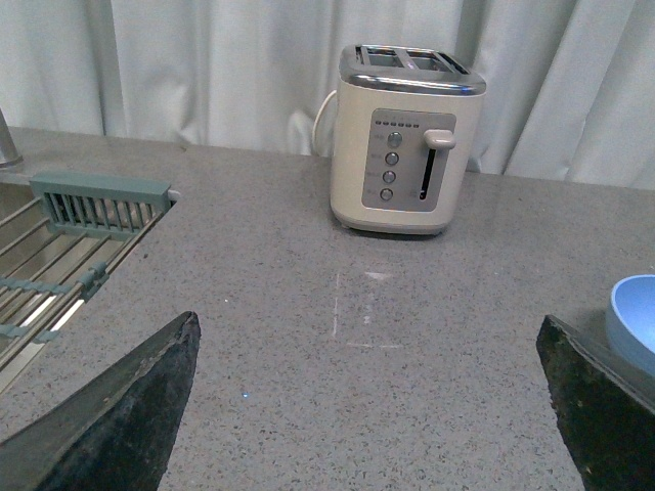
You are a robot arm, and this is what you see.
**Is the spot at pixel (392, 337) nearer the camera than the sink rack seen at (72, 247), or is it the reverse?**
The spot at pixel (392, 337)

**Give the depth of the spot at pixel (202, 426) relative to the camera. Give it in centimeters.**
Approximately 27.9 centimetres

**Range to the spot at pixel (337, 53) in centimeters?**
Approximately 62.5 centimetres

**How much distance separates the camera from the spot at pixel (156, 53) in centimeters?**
Approximately 65.5 centimetres

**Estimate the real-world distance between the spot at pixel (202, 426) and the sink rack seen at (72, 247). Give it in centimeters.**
Approximately 43.9 centimetres

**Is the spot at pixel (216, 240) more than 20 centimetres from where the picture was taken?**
Yes

